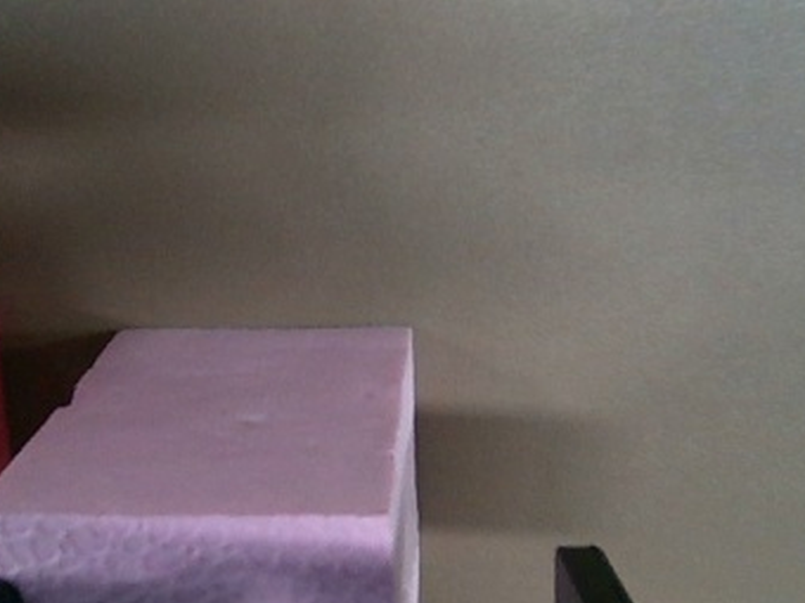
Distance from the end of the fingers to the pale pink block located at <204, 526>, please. About 4.3cm.
